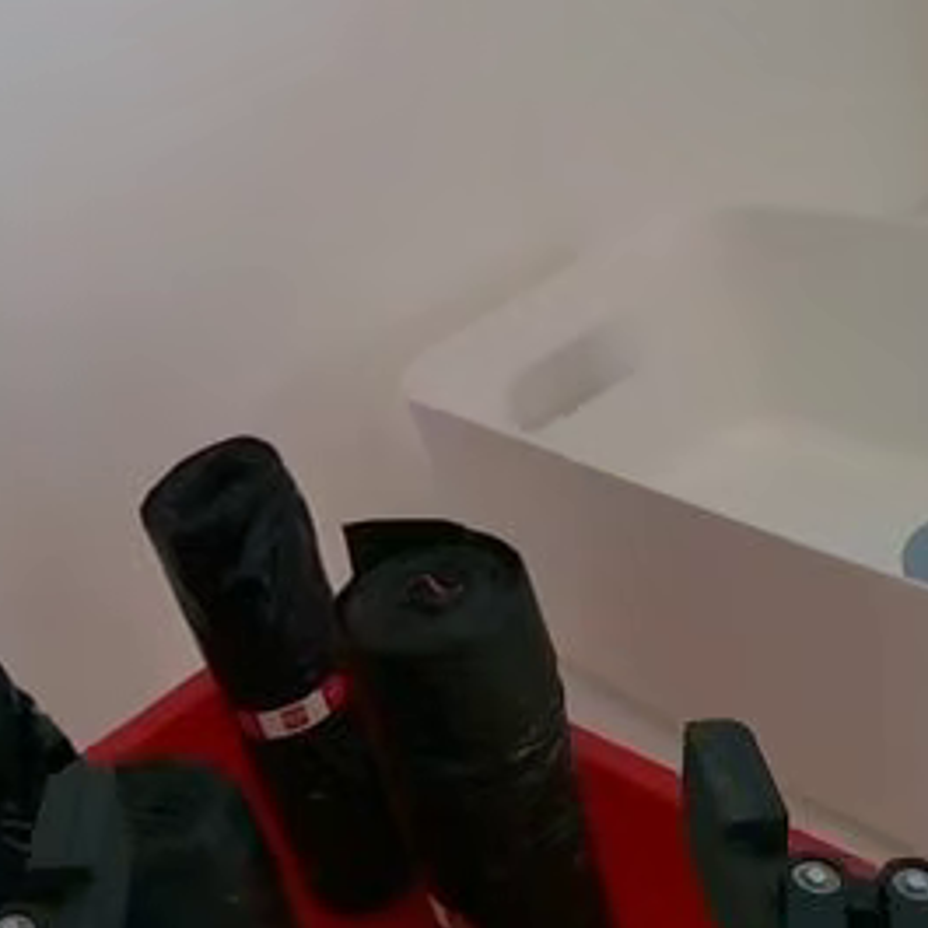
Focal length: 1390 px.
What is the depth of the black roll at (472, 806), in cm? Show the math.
Real span ≈ 4.2 cm
Edges: (405, 822), (576, 783)
Span in pixels = √((576 − 405)² + (822 − 783)²) = 175 px
Depth = focal length × real span ÷ span in pixels = 1390 × 4.2 ÷ 175 = 33.4 cm
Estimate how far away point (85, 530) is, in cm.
54.3
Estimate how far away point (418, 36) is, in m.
0.599
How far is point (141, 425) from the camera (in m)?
0.551
